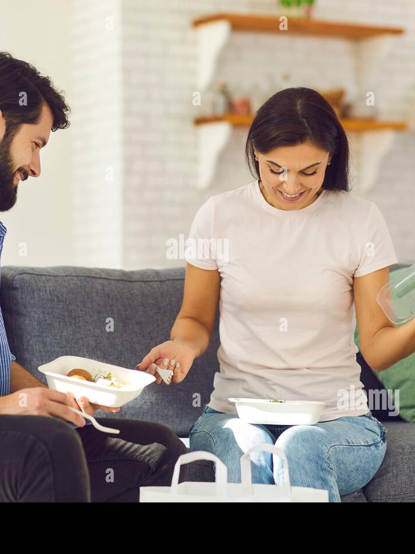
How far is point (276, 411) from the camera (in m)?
1.963
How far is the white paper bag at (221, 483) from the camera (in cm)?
162.6
